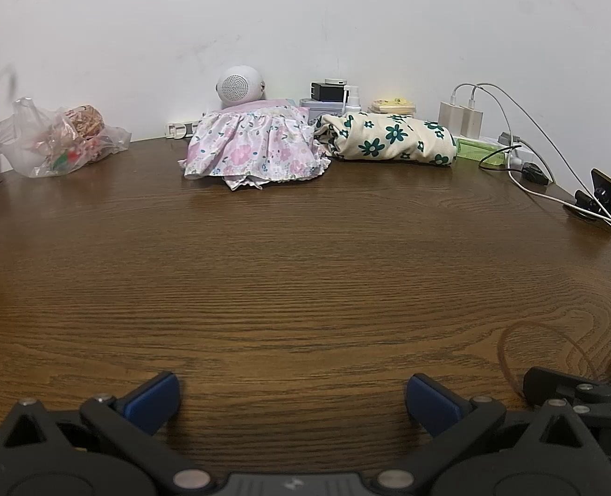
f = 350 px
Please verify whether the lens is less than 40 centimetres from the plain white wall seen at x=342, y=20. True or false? False
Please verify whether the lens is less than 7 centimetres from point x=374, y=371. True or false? False
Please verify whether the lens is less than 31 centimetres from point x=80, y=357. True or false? True
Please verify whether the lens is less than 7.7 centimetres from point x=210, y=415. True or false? False
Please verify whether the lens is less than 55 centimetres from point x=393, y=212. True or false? True
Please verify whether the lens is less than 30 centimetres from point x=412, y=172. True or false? False
